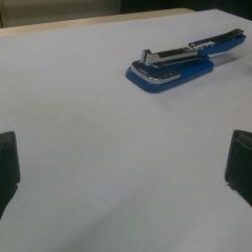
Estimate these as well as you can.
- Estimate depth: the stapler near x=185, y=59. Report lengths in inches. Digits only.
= 12.2
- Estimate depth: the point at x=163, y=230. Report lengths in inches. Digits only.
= 6.1
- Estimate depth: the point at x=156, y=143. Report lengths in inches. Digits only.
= 8.5
